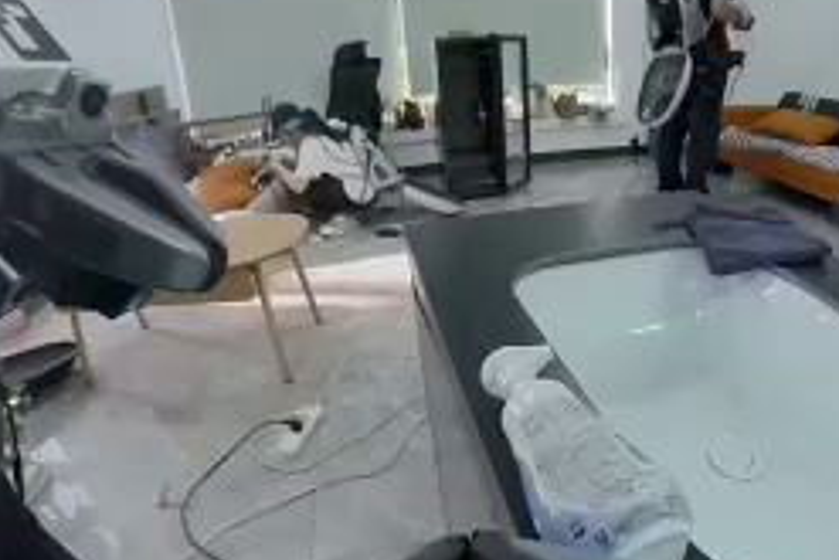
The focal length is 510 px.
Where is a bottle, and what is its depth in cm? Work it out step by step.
Location: (589, 470)
Edges: (528, 517), (615, 432)
Size in pixels = sqrt((615 - 528)^2 + (517 - 432)^2) = 122 px
Actual size: about 5.8 cm
Distance from the camera = focal length * actual size / size in pixels = 510 * 5.8 / 122 = 24.2 cm
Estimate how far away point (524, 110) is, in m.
3.623
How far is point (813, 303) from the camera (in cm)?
47.9
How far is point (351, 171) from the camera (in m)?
2.976
